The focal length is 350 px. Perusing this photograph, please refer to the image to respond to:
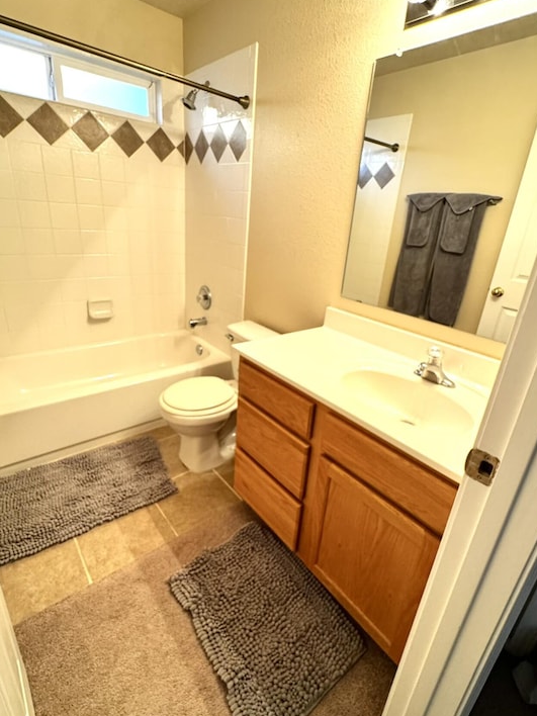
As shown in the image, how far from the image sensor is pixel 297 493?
125cm

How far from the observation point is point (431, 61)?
43.2 inches

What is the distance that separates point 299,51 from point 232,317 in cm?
135

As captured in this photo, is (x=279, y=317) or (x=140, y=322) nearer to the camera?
(x=279, y=317)

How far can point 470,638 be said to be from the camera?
666 mm

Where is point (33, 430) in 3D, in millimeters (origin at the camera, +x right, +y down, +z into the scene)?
(-1175, 356, 1803)

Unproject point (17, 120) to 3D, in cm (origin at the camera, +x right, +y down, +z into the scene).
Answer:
(-132, -125, 182)

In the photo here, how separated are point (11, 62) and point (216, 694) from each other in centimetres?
287

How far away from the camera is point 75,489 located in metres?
1.75

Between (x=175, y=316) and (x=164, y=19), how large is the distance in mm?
1822

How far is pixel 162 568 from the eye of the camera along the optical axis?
1.42 meters

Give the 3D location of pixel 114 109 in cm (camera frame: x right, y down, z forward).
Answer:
(-91, -149, 204)

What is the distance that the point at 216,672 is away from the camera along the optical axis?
112cm

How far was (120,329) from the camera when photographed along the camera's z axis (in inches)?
99.3

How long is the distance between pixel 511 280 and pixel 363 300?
0.53m

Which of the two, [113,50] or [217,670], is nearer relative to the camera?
[217,670]

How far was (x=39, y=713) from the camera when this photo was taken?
1.02 meters

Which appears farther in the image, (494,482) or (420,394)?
(420,394)

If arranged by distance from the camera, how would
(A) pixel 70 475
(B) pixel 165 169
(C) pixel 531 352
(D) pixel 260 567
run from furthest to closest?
1. (B) pixel 165 169
2. (A) pixel 70 475
3. (D) pixel 260 567
4. (C) pixel 531 352

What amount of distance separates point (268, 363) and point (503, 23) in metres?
1.20

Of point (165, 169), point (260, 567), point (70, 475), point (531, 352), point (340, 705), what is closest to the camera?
point (531, 352)

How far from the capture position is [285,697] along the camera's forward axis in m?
1.07

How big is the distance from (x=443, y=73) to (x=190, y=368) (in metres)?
1.82
